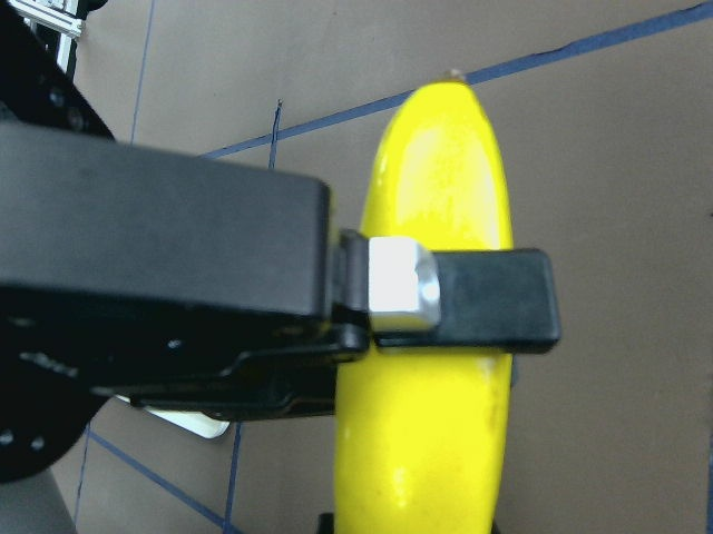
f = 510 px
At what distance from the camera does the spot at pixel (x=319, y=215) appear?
8.9 cm
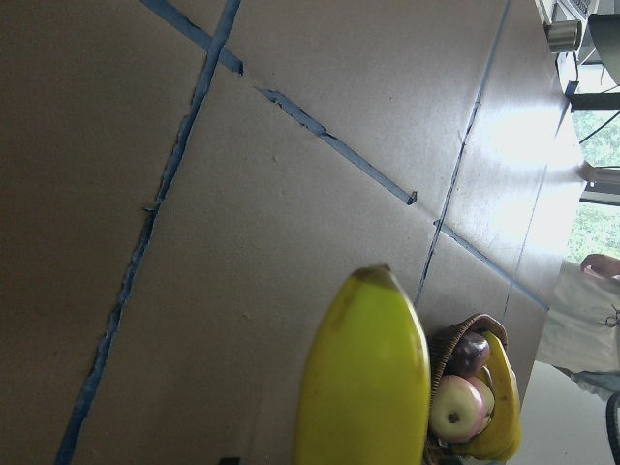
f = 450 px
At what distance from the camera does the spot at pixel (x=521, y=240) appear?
89.7 cm
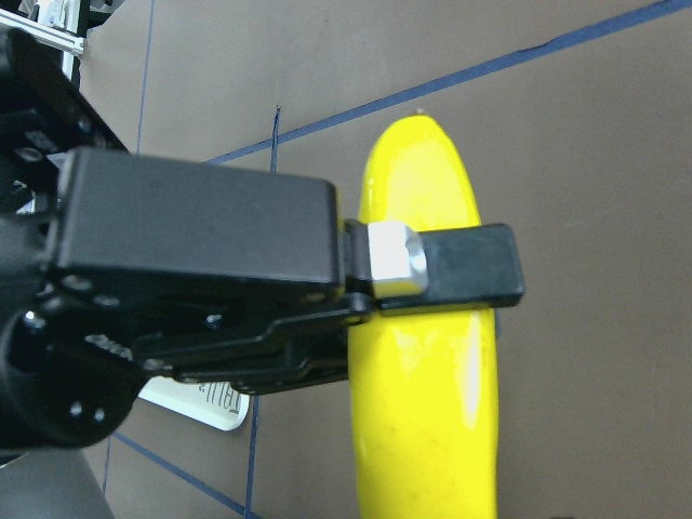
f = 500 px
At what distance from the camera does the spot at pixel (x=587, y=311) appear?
29.9 cm
